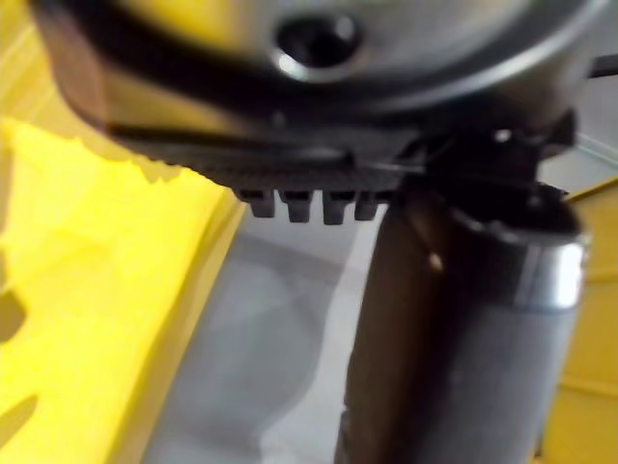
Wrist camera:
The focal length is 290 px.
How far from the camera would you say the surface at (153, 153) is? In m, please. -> around 0.054m
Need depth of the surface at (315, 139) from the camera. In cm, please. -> around 5.1cm
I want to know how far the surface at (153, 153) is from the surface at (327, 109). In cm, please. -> around 3.4cm
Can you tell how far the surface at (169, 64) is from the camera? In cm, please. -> around 4.3cm
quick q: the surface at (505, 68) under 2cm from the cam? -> no
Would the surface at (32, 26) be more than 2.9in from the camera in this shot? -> yes
